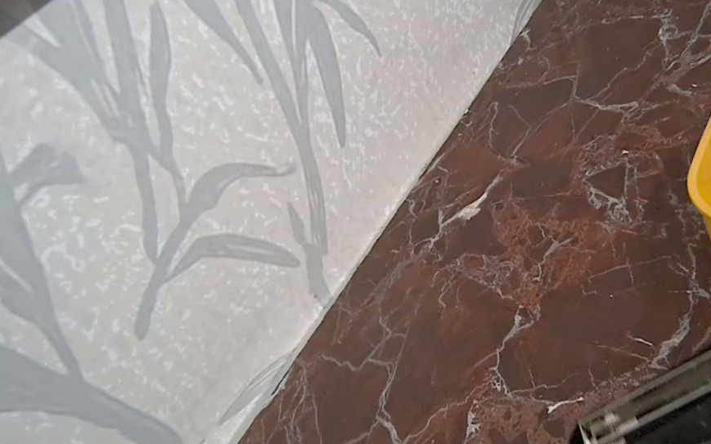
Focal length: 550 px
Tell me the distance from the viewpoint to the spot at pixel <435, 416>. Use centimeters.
43.6 cm
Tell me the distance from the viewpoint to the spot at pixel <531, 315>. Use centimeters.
45.0 cm
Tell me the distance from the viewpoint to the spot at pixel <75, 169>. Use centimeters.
47.7 cm
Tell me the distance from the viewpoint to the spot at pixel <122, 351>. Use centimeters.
50.9 cm
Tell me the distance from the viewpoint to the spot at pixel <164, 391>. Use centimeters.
53.4 cm
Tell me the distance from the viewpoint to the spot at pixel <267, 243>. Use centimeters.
59.1 cm
